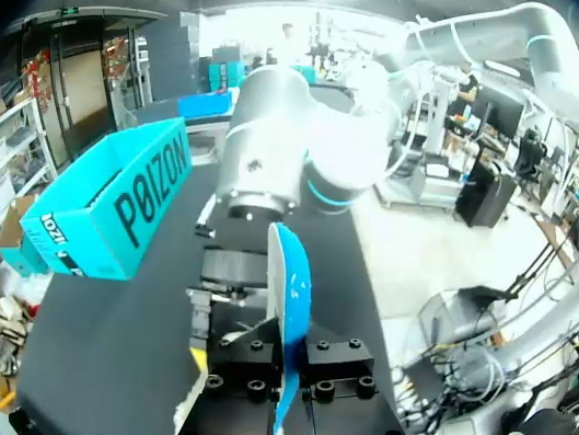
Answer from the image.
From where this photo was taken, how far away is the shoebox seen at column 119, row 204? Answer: 298 millimeters
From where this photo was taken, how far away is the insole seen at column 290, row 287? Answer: 92 millimeters
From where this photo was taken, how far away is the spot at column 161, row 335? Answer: 257 millimeters
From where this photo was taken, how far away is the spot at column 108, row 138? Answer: 516 millimeters
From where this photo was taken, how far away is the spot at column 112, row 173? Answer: 562 millimeters
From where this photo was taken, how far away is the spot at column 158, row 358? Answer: 229 millimeters
